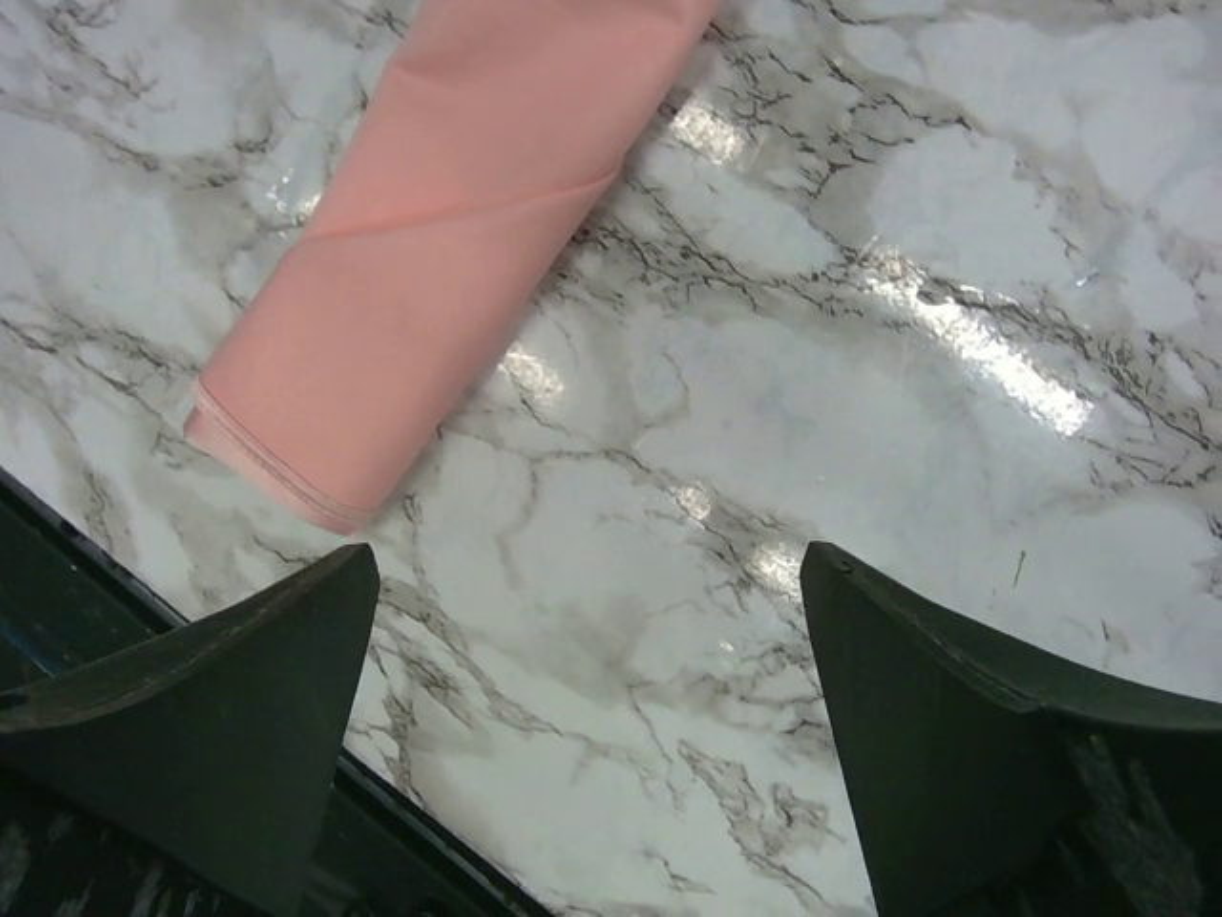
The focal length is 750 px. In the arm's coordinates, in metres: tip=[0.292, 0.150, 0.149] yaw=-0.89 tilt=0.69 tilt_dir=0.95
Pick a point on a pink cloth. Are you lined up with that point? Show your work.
Pink cloth: pixel (510, 106)
Where the gripper would land if it went straight down: (678, 439)
Gap right in the image ≈ -0.052 m
Gap up in the image ≈ 0.113 m
Image right, in the arm's axes = (cos(yaw), sin(yaw)) = (cos(-0.89), sin(-0.89)) = (0.629, -0.777)
Image up, in the arm's axes = (-sin(yaw), cos(yaw)) = (0.777, 0.629)
Move = gap right · image right + gap up · image up = -0.052 · (0.629, -0.777) + 0.113 · (0.777, 0.629) = (0.055, 0.111) m
Target = tip + move = (0.292, 0.150) + (0.055, 0.111) = (0.347, 0.261) m
Distance to move = √(0.055² + 0.111²) = 0.124 m
Lined up (within 0.02 m)? 0.124 ≥ 0.02, so no
